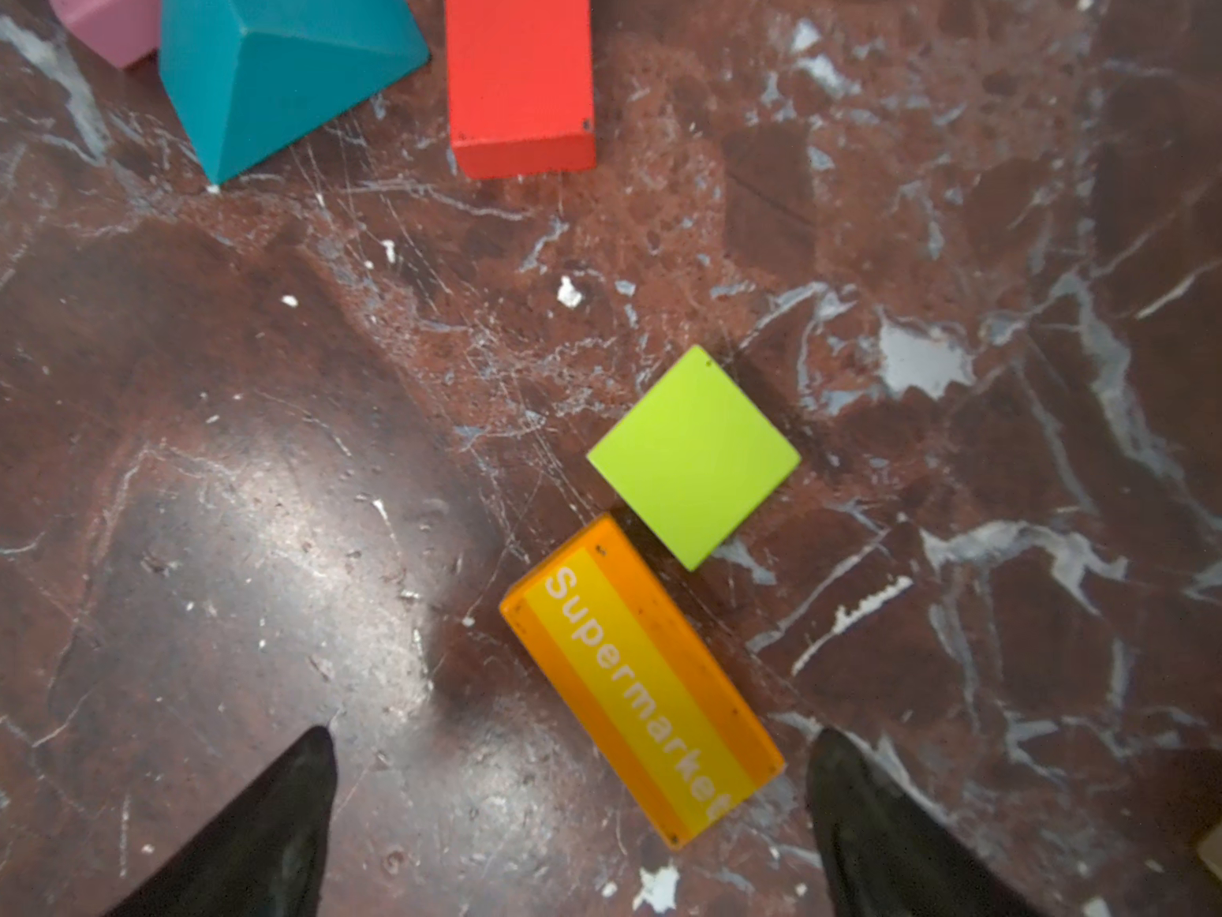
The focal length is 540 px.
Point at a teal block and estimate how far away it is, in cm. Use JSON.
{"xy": [277, 43], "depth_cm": 10.1}
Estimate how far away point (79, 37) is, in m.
0.116
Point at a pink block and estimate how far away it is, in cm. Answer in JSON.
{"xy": [92, 14], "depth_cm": 11.3}
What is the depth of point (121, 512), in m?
0.128
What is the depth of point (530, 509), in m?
0.122
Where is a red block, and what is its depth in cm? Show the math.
Location: (518, 14)
Opposite edges: (449, 75), (591, 69)
Size in pixels = √((591 - 449)² + (75 - 69)²) = 142 px
True size ≈ 2.9 cm
Depth = focal length · true size / size in pixels = 540 · 2.9 / 142 = 11.0 cm
